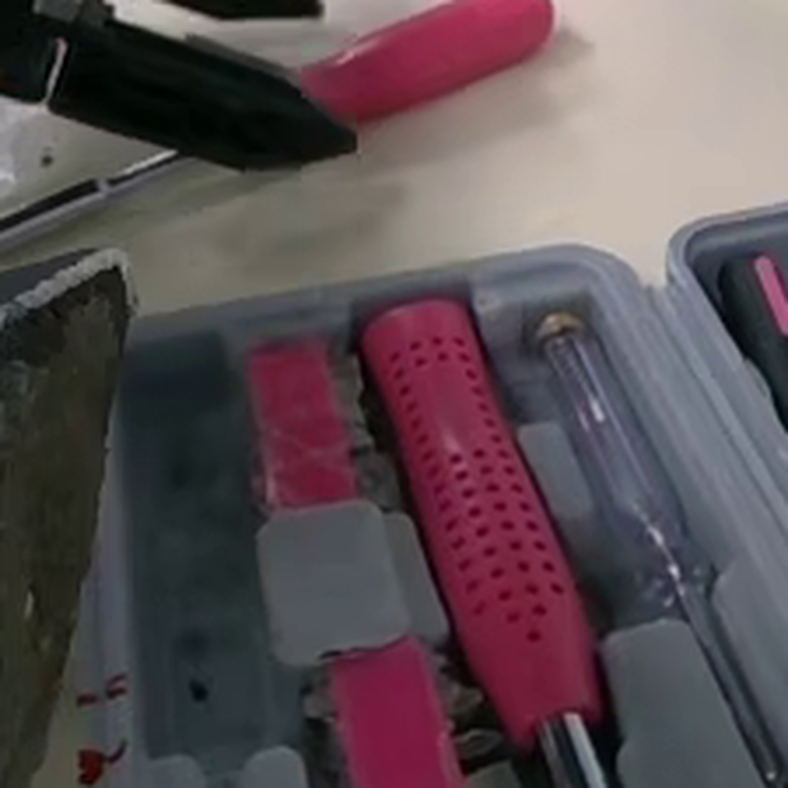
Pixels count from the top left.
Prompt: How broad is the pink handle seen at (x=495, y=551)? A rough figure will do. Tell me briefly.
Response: Close to 0.02 metres.

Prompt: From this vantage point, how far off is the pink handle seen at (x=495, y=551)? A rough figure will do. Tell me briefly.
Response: Depth: 0.24 metres.

